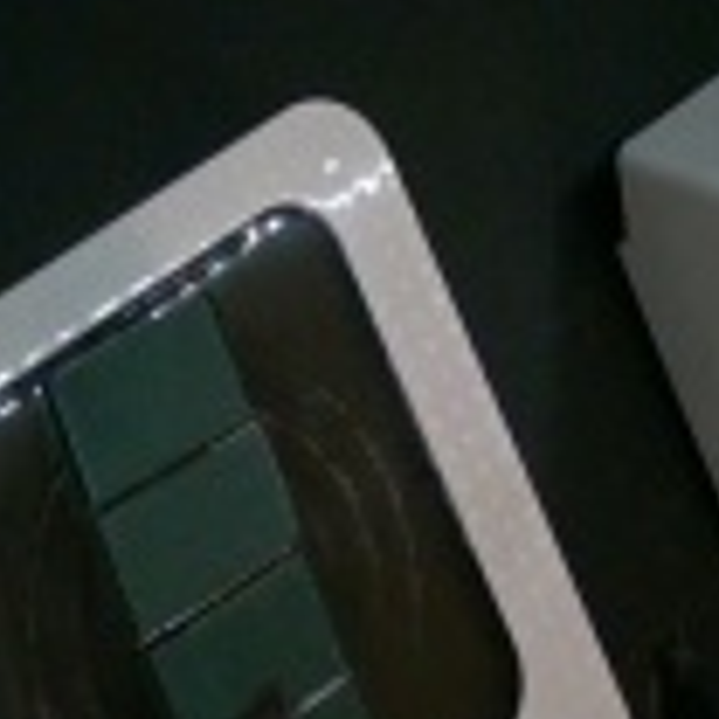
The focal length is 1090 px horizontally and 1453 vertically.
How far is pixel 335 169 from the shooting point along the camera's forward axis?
267 mm

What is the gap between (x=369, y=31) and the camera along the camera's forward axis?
0.974ft

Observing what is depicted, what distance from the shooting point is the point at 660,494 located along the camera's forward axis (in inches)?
12.05

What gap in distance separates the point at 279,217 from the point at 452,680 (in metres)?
0.093

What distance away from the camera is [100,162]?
27.1cm

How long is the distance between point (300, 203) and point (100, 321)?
0.168 feet

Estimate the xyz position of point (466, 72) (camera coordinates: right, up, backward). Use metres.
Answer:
(0.030, 0.058, -0.304)

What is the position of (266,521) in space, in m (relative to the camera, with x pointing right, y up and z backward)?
(-0.018, -0.024, -0.214)

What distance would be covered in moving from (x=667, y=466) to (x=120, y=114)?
0.164 m

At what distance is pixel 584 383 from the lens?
303 millimetres

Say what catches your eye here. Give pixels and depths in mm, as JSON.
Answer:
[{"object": "sushi roll", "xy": [217, 563], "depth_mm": 211}]

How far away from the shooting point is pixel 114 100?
10.81 inches

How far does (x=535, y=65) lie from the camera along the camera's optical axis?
31.0cm

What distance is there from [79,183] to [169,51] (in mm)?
34

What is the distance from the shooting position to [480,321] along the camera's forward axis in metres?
0.297
